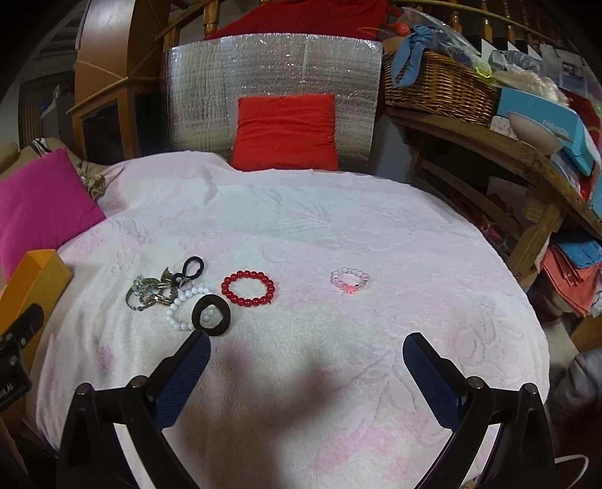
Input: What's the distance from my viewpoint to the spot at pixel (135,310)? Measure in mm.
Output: about 240 mm
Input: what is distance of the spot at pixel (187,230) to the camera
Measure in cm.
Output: about 38.0 cm
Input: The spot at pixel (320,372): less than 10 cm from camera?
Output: no
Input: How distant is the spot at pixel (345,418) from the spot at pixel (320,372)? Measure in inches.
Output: about 2.0 in
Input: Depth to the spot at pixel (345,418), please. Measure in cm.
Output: about 16.9 cm
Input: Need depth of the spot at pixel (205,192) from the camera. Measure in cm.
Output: about 50.9 cm
